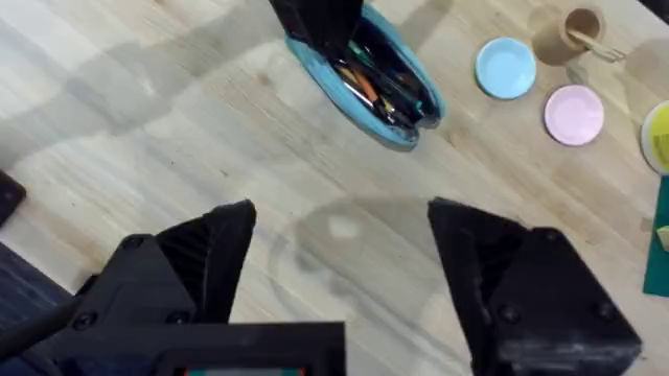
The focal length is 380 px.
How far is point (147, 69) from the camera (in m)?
0.490
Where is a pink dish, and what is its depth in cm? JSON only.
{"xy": [574, 113], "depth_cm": 50.6}
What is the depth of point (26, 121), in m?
0.483
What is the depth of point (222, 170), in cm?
49.3
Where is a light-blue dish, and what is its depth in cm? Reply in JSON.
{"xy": [507, 67], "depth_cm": 50.1}
